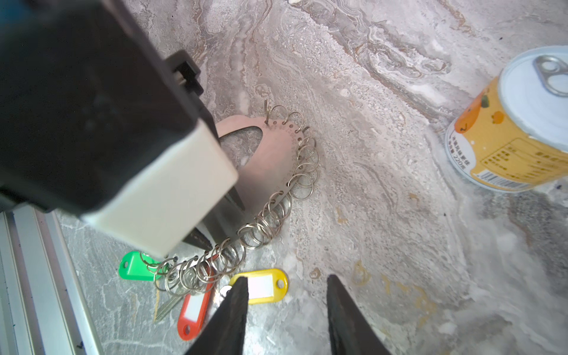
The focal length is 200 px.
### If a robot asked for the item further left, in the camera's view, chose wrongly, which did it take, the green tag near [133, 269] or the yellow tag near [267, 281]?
the yellow tag

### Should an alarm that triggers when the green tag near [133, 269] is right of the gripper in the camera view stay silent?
yes

